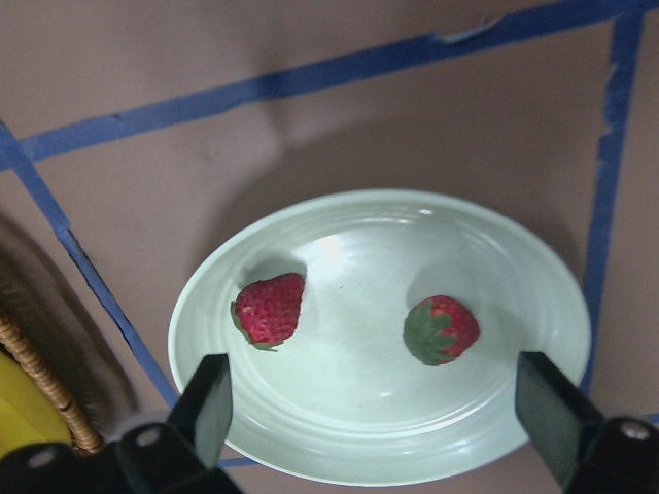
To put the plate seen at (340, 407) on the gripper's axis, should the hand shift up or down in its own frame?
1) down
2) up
1
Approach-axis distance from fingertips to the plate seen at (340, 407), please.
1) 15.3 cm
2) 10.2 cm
2
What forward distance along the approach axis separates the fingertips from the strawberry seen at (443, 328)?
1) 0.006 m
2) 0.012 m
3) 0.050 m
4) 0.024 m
3
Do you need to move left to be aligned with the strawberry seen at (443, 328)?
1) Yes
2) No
2
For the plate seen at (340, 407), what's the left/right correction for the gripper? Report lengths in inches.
left: 0.5 in
